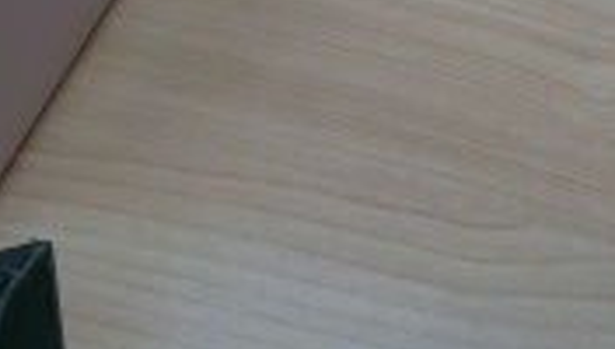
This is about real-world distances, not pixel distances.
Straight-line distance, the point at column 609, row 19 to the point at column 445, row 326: 12 centimeters.
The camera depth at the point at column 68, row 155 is 21 centimeters.
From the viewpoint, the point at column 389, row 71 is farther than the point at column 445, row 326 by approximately 5 centimeters.
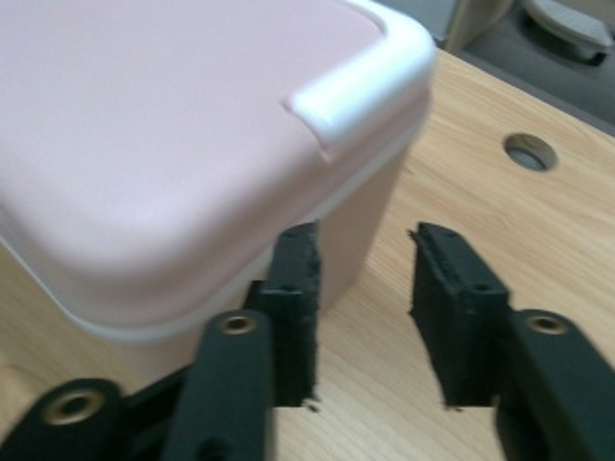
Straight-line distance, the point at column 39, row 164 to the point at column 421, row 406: 21 centimeters.
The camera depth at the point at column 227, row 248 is 12 centimeters.
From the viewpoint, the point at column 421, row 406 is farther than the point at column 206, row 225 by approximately 11 centimeters.
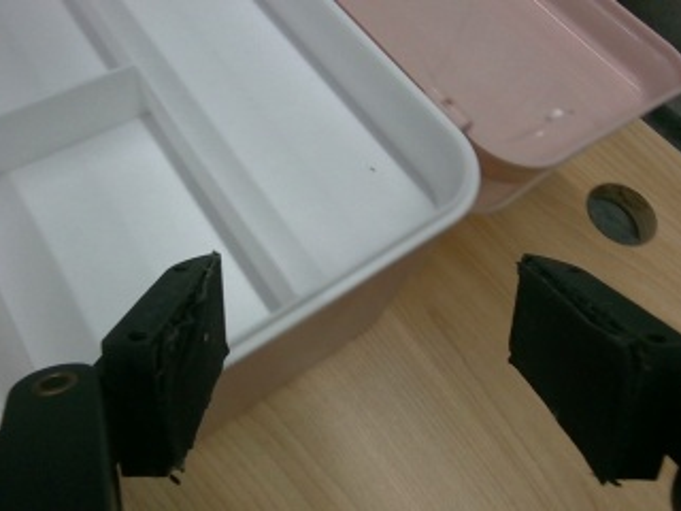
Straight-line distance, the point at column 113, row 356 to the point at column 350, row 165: 13 centimeters.
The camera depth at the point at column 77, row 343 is 14 centimeters.
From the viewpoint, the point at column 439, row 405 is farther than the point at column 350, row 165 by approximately 7 centimeters.
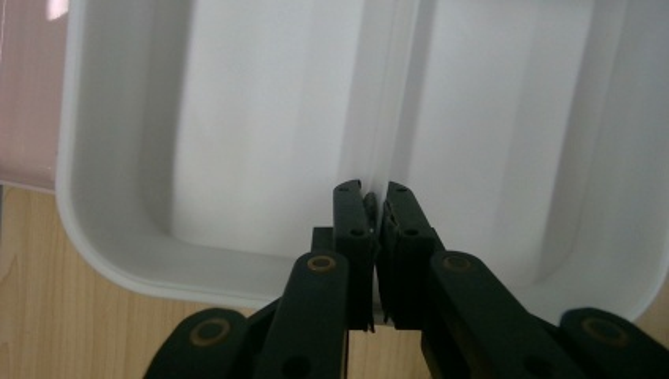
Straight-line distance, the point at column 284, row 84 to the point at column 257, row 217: 8 centimeters.
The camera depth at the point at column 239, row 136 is 20 centimeters.
